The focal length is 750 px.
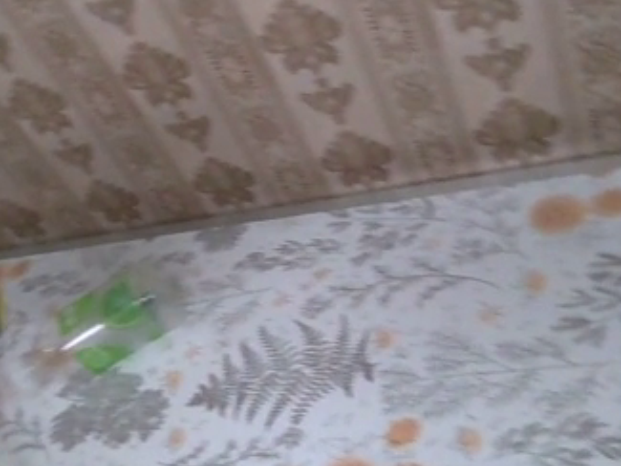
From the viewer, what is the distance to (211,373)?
614 millimetres

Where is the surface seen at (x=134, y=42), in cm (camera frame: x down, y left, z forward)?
(-16.4, 15.2, 63.8)

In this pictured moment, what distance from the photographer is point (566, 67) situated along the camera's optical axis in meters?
0.59

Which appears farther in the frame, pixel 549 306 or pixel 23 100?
pixel 23 100

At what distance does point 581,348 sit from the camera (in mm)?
507

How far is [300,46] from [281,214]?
6.78 inches

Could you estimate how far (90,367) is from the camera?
2.182 feet

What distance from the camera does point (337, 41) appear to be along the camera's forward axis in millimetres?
602

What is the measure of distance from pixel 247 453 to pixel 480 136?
0.33 meters

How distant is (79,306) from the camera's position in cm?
64.8

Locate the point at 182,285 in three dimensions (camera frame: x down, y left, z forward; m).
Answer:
(0.050, 0.122, 0.702)

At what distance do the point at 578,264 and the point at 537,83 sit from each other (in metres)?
0.15

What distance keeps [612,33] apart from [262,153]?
31.2cm

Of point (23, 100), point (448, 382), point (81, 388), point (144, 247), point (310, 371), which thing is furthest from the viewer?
point (144, 247)

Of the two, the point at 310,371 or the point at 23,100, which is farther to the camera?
the point at 23,100

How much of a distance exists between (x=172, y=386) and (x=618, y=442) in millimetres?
343

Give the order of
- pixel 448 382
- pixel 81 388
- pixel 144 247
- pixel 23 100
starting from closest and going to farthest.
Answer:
pixel 448 382 < pixel 81 388 < pixel 23 100 < pixel 144 247

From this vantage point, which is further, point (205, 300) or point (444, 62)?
point (205, 300)

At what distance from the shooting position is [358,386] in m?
0.55

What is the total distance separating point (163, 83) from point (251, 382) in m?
0.28

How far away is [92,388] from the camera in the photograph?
65.5 centimetres

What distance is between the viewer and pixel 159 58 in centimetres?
64.6

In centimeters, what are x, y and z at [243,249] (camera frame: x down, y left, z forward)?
(1.6, 6.4, 70.6)
